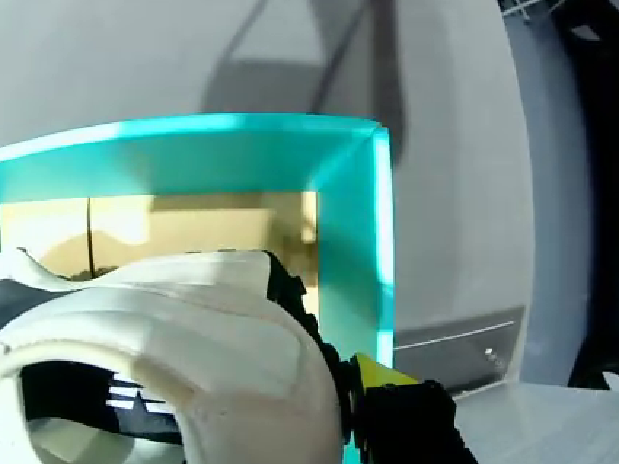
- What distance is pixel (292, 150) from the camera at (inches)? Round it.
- 6 in
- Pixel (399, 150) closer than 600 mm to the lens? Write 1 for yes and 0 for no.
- 1
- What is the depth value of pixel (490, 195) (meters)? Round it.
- 0.31 m
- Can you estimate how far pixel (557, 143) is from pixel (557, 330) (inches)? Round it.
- 42 in
